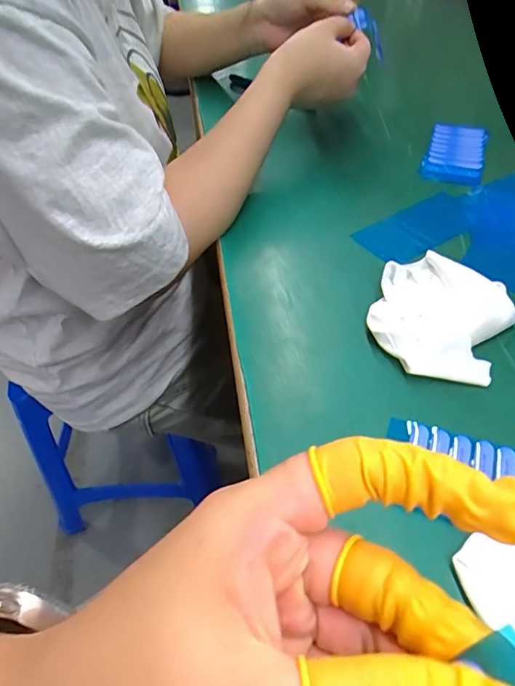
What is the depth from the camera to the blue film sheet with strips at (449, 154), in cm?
50.5
